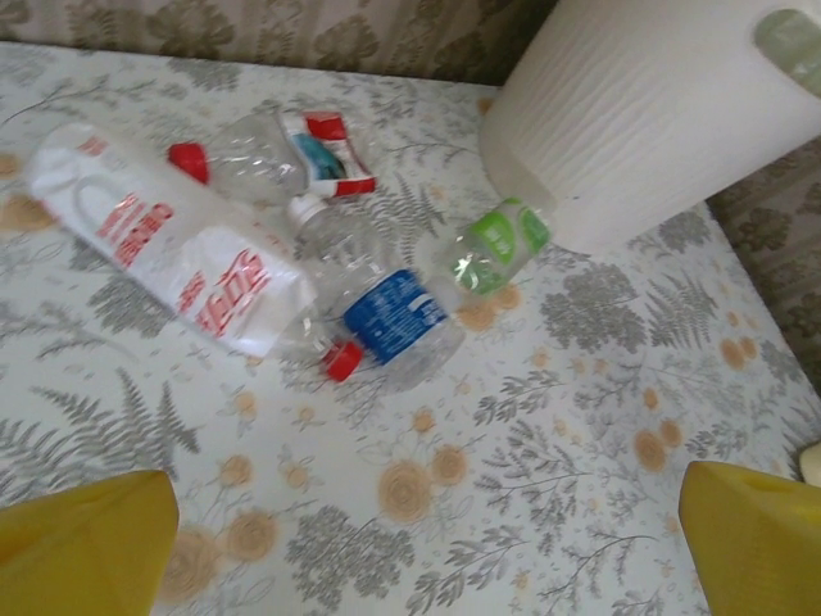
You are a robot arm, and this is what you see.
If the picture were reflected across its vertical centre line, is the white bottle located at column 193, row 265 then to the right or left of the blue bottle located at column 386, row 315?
right
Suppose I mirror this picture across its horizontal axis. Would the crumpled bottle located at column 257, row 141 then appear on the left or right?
left
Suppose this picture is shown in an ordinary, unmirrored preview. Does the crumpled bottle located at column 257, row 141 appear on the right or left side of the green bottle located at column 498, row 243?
left
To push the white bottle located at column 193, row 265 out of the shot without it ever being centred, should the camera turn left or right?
right
